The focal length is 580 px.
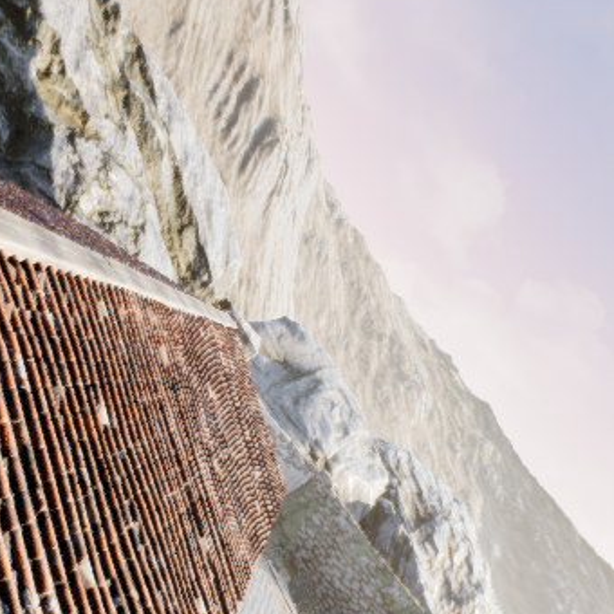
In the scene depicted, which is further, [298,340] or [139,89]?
[298,340]

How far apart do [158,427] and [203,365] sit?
321cm

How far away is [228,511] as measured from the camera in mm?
7752

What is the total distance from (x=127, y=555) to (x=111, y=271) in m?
3.30

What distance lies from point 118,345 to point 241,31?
48.4 m

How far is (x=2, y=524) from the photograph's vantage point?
295cm

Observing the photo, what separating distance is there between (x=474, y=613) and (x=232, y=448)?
24841 millimetres

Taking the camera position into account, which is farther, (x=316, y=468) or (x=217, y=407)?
(x=316, y=468)

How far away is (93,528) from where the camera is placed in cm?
399

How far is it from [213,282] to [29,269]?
620 inches

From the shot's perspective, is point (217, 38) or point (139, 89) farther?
point (217, 38)

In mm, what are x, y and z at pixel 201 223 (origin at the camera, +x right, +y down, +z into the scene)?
(-3741, -2744, 20406)

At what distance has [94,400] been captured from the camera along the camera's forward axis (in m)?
4.74

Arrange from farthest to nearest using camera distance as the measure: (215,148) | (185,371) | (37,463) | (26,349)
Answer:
1. (215,148)
2. (185,371)
3. (26,349)
4. (37,463)

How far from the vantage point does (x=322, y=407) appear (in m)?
24.4

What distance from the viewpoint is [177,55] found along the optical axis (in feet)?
133

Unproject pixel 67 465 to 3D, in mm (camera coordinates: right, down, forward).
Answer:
(-1771, 1168, 3933)

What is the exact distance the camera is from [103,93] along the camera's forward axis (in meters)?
16.6

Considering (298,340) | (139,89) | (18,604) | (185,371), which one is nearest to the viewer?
(18,604)

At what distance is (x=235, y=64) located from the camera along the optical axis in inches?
1864

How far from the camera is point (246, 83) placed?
158 feet

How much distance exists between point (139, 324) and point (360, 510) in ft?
65.7

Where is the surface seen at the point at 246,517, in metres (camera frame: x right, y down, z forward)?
(-0.95, 3.36, 8.73)
